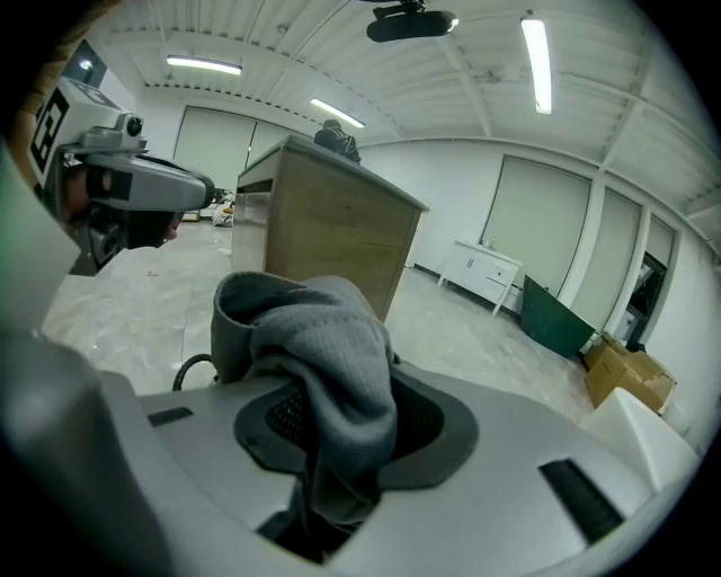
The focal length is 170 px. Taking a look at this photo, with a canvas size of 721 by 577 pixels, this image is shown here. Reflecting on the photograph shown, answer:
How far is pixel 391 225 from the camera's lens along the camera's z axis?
1.502ft

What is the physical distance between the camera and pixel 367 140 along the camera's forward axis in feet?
12.398

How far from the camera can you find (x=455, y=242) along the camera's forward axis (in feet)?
7.618

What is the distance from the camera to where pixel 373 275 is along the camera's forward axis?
1.661 ft

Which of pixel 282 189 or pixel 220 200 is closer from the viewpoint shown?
pixel 282 189

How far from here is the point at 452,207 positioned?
276.0 centimetres

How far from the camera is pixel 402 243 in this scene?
1.774 ft

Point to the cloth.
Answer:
[320, 361]

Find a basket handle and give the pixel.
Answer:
[180,373]

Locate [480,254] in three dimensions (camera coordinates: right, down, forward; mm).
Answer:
(1691, -408, 2079)

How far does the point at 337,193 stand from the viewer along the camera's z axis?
30.4cm

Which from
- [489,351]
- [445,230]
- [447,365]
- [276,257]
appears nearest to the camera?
[276,257]

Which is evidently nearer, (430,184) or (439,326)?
(439,326)

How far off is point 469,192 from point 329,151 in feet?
10.883

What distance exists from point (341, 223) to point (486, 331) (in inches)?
71.72

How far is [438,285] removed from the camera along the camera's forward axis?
257.9 centimetres

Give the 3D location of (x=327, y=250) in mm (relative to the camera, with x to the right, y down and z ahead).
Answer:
(-68, -69, 355)

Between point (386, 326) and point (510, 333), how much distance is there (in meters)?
1.620

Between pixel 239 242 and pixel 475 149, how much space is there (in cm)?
379.8
